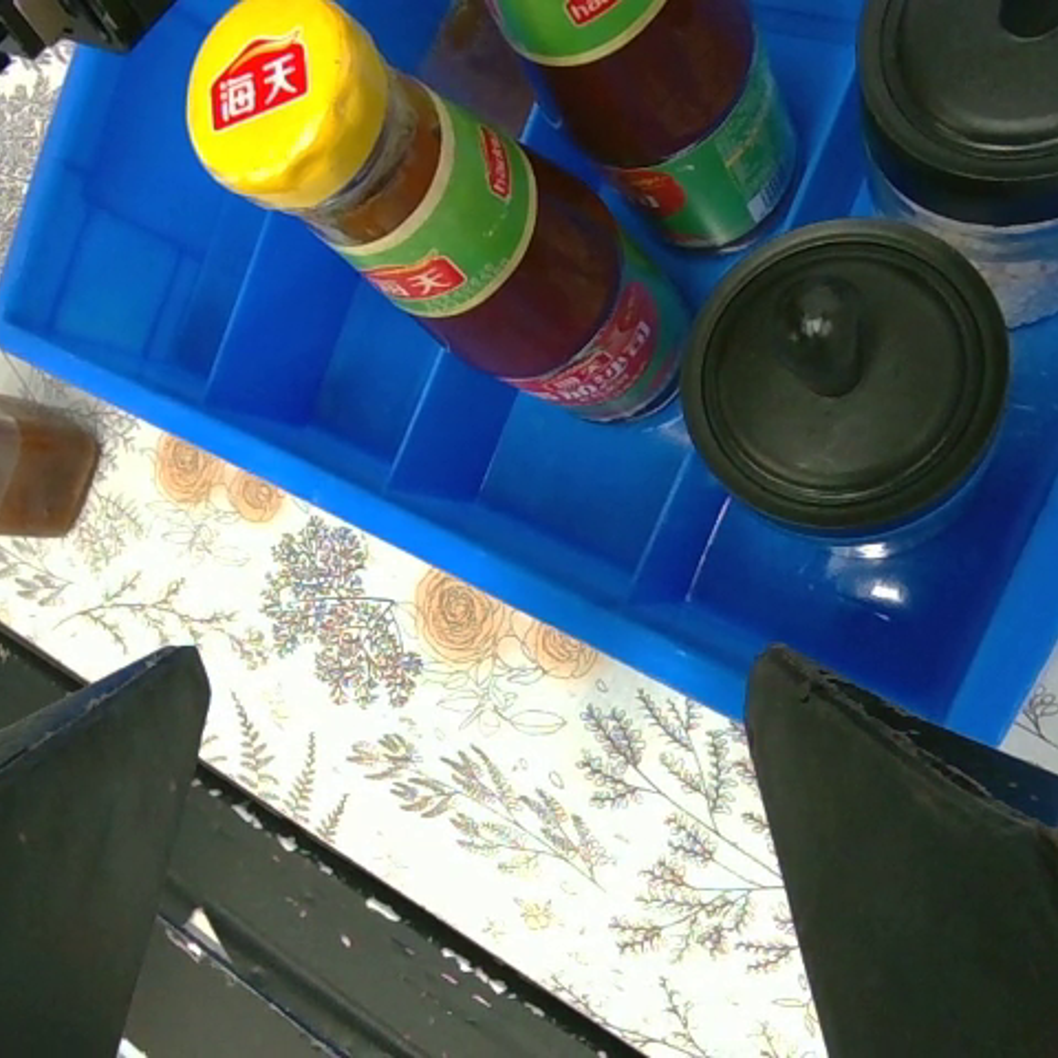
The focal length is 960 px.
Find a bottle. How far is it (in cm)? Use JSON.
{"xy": [470, 230], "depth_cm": 18.1}
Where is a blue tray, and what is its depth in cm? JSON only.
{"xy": [270, 362], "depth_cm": 34.5}
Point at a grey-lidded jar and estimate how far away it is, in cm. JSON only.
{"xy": [1028, 93], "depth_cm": 17.0}
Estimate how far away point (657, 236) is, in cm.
29.1
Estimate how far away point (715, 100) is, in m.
0.218
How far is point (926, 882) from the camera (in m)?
0.087
